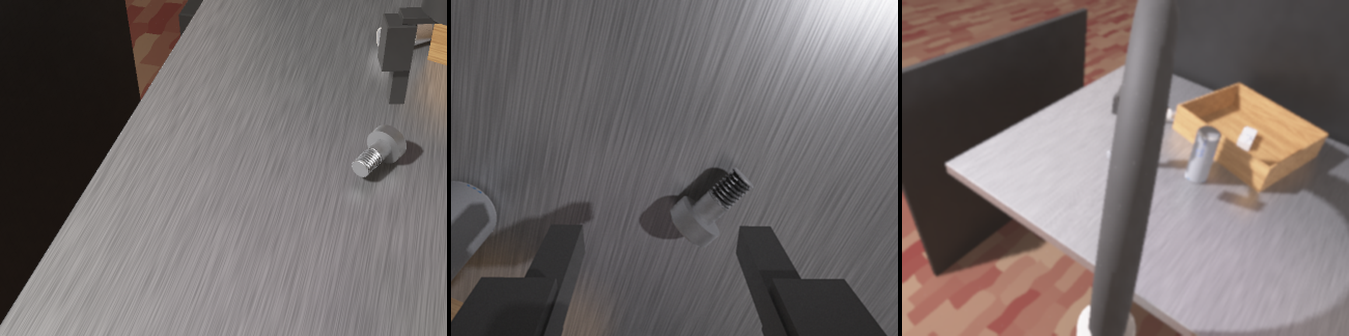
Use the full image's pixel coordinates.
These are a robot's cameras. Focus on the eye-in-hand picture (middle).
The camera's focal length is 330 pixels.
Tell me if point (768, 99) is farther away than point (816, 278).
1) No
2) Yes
1)

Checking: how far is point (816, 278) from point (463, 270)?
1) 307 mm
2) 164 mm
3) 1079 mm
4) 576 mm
1)

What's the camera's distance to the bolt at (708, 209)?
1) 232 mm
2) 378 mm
1)

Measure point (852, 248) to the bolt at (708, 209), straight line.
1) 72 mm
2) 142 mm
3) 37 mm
2)

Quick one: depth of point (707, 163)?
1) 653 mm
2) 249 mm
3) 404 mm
2)

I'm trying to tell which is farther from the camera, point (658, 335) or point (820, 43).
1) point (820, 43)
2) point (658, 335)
2)

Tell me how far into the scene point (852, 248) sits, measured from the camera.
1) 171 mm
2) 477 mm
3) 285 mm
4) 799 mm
3)

